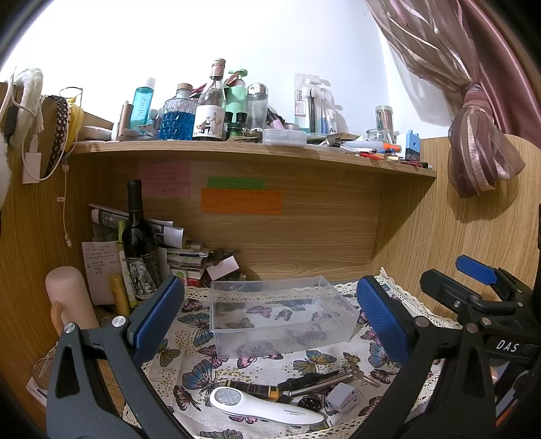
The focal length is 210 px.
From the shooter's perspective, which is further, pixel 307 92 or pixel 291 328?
pixel 307 92

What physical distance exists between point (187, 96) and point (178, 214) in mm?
293

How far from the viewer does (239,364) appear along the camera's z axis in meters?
0.276

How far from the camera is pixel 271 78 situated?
0.472 meters

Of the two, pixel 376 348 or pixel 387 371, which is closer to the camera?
pixel 387 371

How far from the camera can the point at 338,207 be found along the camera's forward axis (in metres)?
0.565

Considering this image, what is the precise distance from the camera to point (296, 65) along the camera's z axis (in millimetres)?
473

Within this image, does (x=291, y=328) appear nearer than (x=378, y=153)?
Yes

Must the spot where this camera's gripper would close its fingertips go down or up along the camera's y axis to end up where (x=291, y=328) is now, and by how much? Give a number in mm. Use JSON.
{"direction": "down", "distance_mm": 138}

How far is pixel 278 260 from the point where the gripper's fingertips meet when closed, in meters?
0.441

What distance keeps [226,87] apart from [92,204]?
15.21 inches

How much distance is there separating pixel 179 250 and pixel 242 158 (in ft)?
0.766

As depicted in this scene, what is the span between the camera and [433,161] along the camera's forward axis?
36.6 centimetres

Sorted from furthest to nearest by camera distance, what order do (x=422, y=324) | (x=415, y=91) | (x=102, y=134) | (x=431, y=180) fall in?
(x=415, y=91) → (x=431, y=180) → (x=102, y=134) → (x=422, y=324)

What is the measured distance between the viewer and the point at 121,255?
0.328 metres

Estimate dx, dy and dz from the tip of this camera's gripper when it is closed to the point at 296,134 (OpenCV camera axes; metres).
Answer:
(0.036, -0.152, 0.143)

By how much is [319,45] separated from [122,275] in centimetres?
80.6

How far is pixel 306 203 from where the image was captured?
0.546 m

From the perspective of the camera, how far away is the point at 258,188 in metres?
0.514

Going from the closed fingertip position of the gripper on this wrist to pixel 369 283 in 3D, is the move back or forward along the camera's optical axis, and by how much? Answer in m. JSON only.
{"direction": "back", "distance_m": 0.035}

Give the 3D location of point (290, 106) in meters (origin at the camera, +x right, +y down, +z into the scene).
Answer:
(0.054, -0.299, 0.499)

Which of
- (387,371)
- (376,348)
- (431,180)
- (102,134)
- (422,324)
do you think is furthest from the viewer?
(431,180)

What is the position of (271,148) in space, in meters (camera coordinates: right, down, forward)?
(0.001, -0.101, 0.289)

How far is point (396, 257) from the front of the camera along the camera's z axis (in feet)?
1.628

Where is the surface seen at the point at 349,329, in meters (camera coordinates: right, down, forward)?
(0.146, 0.207, 0.327)

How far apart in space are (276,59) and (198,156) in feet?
1.245

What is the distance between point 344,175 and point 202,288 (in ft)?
1.522
